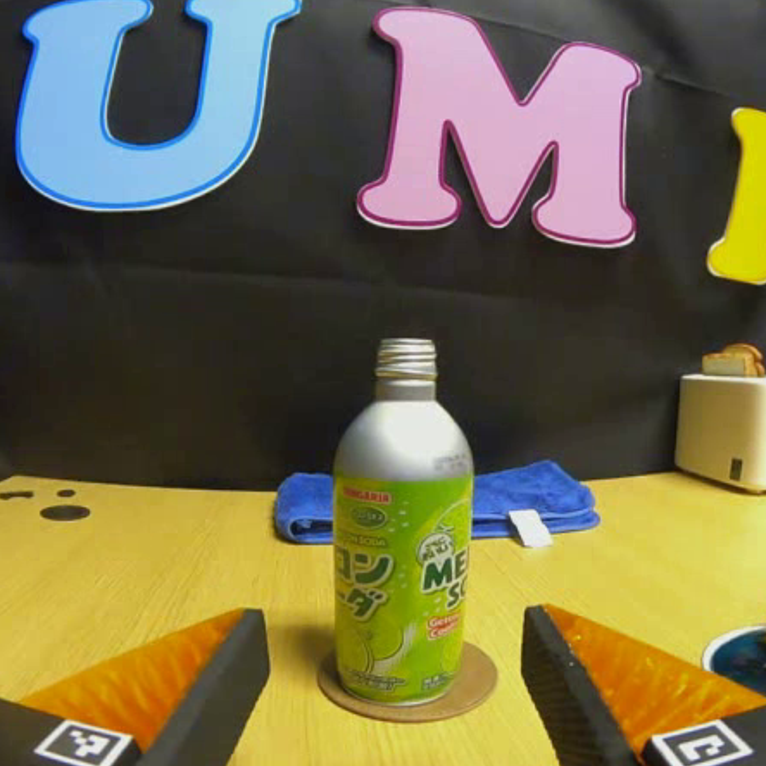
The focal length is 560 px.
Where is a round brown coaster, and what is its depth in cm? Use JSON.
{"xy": [471, 687], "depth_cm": 23.1}
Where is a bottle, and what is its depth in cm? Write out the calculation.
Pixel: (402, 471)
Endpoints: (333, 521), (470, 521)
Apparent size = 470 - 333 = 137 px
Physical size ≈ 5.5 cm
Distance from the camera = focal length × physical size / apparent size = 560 × 5.5 / 137 = 22.5 cm
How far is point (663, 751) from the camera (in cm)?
5.9
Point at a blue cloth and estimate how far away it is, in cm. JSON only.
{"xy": [540, 489], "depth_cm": 57.1}
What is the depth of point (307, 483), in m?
0.522
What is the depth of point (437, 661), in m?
0.219
